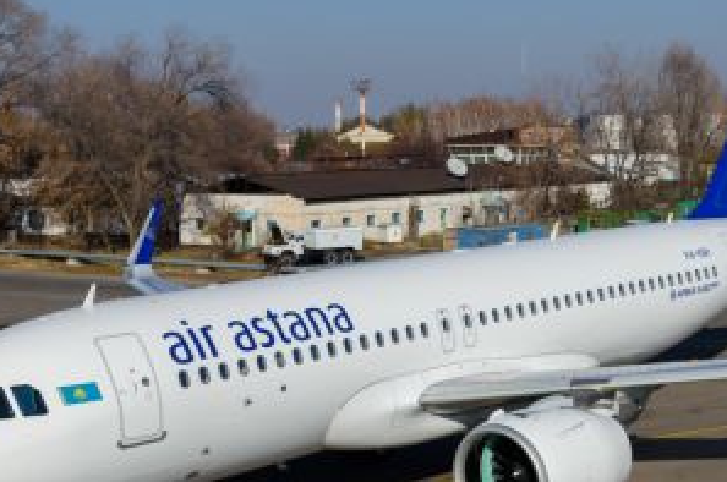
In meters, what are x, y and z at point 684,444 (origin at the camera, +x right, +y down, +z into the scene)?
(7.00, 4.44, 25.69)

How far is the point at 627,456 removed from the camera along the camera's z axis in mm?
20274

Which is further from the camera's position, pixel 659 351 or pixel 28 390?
pixel 659 351

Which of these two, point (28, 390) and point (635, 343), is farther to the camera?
point (635, 343)

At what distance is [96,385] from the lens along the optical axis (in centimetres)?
1825

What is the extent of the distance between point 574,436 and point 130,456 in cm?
700

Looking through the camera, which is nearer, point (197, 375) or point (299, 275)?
point (197, 375)

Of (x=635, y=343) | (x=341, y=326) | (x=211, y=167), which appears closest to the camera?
(x=341, y=326)

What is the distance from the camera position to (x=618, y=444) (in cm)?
2004

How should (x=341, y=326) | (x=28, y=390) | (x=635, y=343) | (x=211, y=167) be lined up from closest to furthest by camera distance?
(x=28, y=390) < (x=341, y=326) < (x=635, y=343) < (x=211, y=167)

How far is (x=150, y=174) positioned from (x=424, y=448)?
5523 centimetres

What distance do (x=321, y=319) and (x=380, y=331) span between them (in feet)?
4.03

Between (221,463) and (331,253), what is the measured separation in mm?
47657

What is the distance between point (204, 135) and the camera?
81443mm

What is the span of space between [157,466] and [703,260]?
16513 mm

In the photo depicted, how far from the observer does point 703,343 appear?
37.3 m

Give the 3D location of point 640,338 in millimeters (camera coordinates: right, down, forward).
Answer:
(6559, 2321, 28122)

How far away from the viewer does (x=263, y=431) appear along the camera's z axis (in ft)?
66.1

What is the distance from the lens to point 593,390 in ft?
68.9

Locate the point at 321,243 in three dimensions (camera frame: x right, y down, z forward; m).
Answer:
(-2.21, 0.16, 66.76)

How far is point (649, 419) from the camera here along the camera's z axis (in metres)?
28.0

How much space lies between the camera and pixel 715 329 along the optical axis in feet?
134

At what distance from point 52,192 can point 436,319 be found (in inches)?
2483
